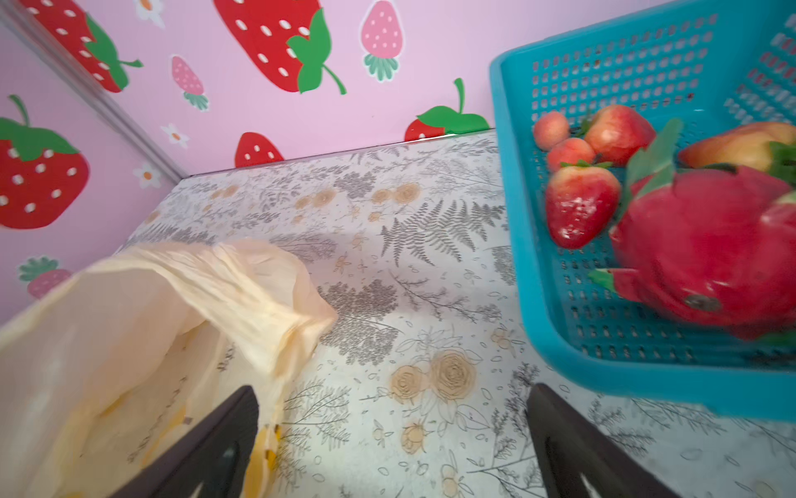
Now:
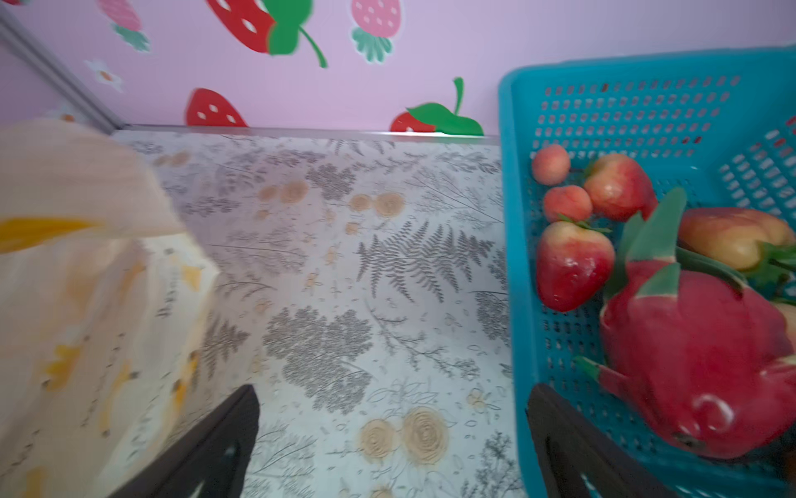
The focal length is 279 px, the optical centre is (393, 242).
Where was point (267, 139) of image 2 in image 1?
[301, 163]
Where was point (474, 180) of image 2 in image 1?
[483, 161]
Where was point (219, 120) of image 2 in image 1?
[261, 157]
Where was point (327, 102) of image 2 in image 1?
[348, 124]
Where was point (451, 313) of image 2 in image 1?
[469, 269]
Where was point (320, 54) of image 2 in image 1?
[340, 83]
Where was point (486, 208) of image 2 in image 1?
[496, 180]
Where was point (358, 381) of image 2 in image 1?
[387, 336]
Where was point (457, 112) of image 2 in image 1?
[461, 110]
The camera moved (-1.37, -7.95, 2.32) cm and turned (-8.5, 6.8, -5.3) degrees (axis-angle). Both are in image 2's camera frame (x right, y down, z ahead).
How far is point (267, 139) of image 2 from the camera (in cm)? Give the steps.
In image 1: (301, 163)
Lens distortion: small
With the camera's turn undone = (301, 163) rotated by (8.5, -6.8, 5.3) degrees = (266, 100)
Shift in y = 100 − 139 = -39 px
Pixels from centre = 100 − 242 = -142 px
Depth = (focal length × move down − pixels from centre × move ahead) ÷ shift = (279 × (-7.95) − (-142) × 2.32) ÷ (-39) = (-2218.05 − (-329.44)) ÷ (-39) = -1888.61 ÷ (-39) = 48.4 cm
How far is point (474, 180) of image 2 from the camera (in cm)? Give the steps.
In image 1: (483, 161)
Lens distortion: small
With the camera's turn undone = (483, 161) rotated by (8.5, -6.8, 5.3) degrees = (460, 125)
Shift in y = 125 − 180 = -55 px
Pixels from centre = 125 − 242 = -117 px
Depth = (focal length × move down − pixels from centre × move ahead) ÷ shift = (279 × (-7.95) − (-117) × 2.32) ÷ (-55) = (-2218.05 − (-271.44)) ÷ (-55) = -1946.61 ÷ (-55) = 35.4 cm
